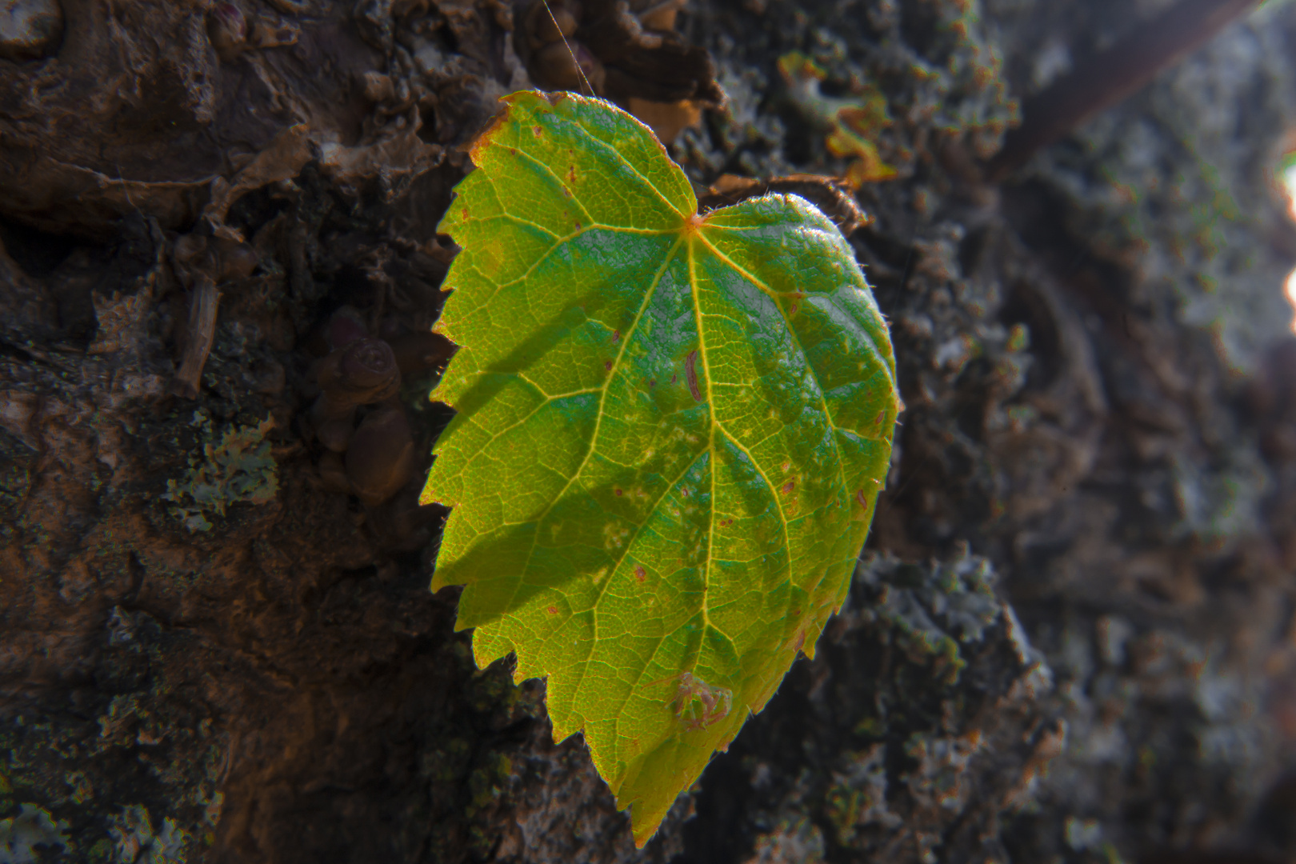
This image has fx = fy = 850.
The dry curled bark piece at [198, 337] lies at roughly 2.7in from the camera.
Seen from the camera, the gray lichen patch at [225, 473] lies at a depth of 2.8in.
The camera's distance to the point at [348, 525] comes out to 3.1in.
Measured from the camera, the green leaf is 2.6in away.
